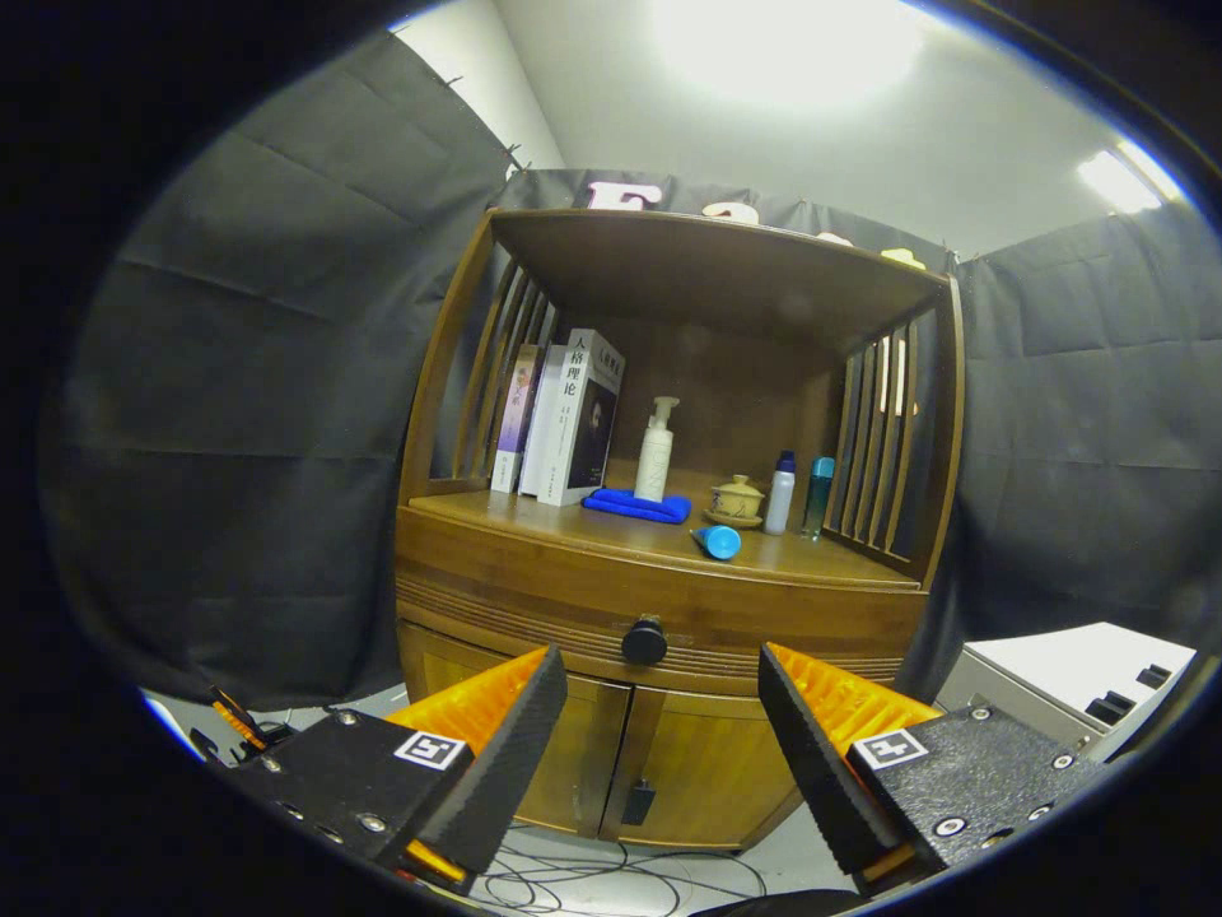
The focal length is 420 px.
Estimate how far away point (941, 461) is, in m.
0.361
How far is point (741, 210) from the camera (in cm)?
97.2
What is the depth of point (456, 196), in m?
0.916
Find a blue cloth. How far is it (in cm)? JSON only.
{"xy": [614, 501], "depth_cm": 56.8}
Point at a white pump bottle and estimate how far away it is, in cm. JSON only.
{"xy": [658, 437], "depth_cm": 61.5}
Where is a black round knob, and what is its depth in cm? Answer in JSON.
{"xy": [642, 641], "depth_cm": 30.6}
